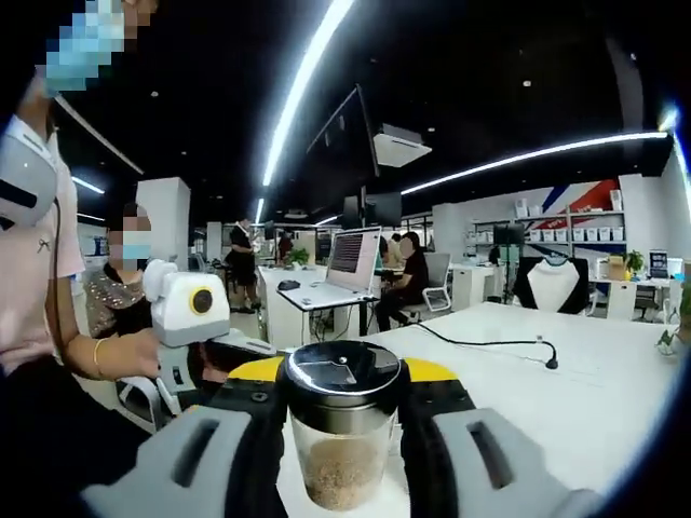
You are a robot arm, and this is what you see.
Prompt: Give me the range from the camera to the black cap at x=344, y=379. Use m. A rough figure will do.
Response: 0.08 m.

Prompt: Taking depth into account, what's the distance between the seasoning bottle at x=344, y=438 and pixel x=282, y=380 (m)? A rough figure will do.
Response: 0.04 m.

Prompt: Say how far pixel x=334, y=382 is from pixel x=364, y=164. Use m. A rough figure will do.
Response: 0.67 m.

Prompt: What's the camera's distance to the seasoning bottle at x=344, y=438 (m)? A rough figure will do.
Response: 0.08 m.

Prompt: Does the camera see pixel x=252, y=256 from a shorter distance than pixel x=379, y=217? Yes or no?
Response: No.

